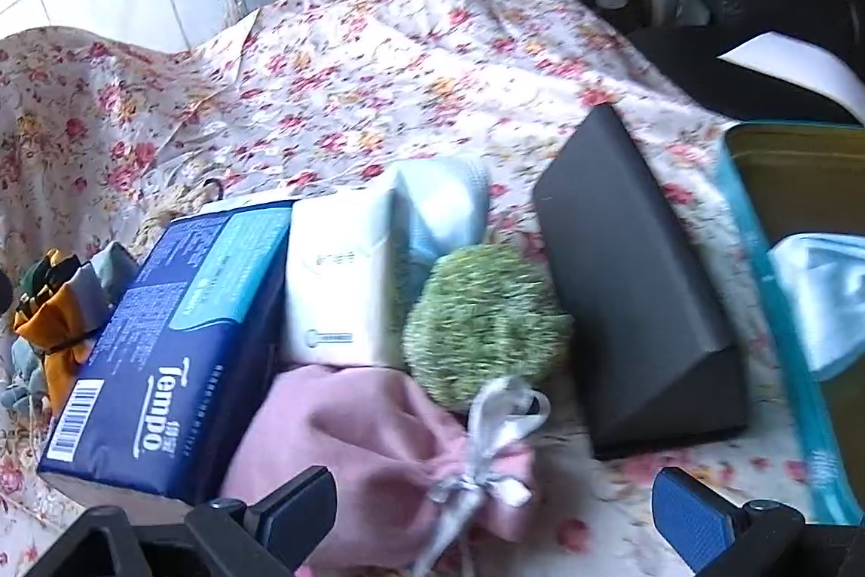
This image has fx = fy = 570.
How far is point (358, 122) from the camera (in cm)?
40.8
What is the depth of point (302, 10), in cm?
55.2
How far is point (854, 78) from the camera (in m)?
0.640
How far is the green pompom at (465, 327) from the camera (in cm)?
20.2
